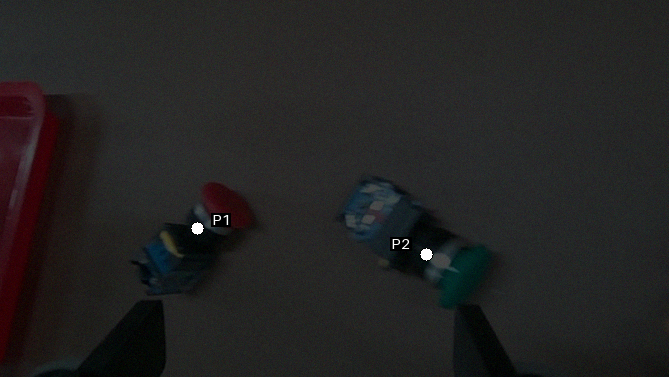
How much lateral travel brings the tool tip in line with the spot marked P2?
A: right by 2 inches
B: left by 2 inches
A
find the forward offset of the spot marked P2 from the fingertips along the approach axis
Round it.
3 inches.
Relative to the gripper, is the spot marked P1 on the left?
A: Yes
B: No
A
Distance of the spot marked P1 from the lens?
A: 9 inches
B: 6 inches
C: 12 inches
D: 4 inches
C
